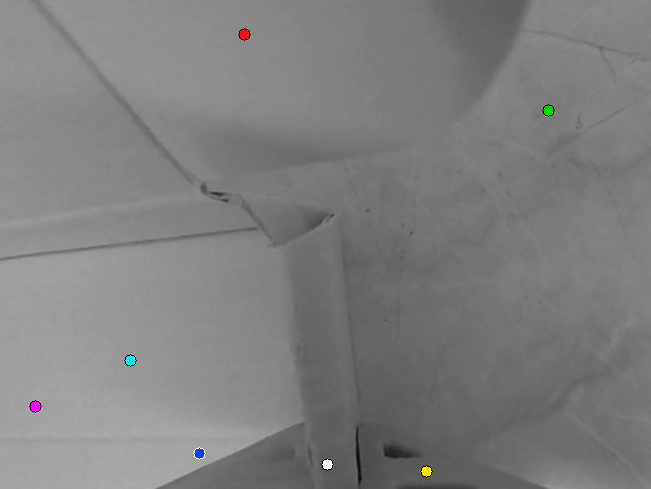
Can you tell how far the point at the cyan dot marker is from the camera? approx. 118 mm
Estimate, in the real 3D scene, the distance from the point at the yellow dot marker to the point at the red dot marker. approx. 77 mm
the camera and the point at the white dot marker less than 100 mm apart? yes
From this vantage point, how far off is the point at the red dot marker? approx. 99 mm
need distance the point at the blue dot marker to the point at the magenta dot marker approx. 42 mm
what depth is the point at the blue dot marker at approx. 116 mm
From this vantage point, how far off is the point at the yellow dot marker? approx. 72 mm
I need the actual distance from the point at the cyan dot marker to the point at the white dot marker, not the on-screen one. approx. 64 mm
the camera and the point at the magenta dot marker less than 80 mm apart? no
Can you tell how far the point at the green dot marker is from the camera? approx. 91 mm
